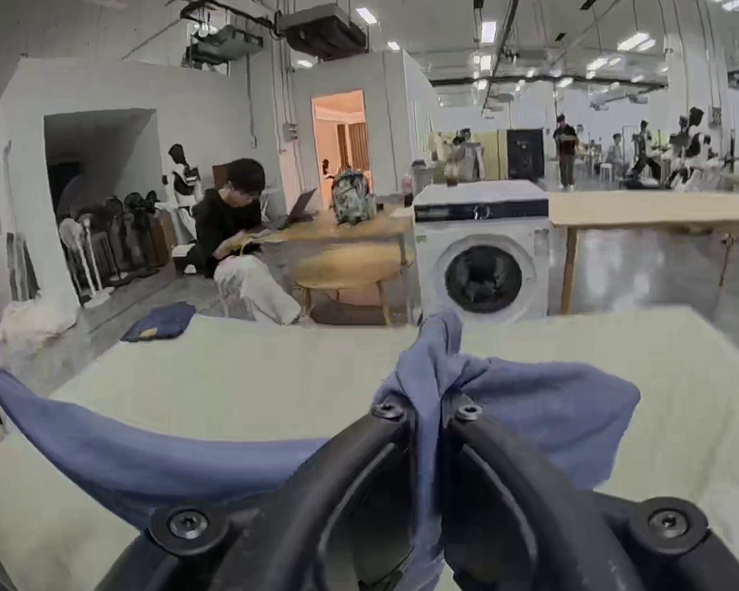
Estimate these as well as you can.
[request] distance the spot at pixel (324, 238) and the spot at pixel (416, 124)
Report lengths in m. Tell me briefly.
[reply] I get 5.51 m.
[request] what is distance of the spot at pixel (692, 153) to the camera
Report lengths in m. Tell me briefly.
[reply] Looks like 2.20 m.
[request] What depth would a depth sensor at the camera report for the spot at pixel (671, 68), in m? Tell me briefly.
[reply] I'd estimate 3.10 m.
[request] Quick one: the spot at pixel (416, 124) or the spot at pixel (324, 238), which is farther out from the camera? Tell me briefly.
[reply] It's the spot at pixel (416, 124).
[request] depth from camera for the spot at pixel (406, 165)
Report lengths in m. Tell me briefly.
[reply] The depth is 5.84 m.
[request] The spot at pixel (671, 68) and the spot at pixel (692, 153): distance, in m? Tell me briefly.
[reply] ~3.13 m
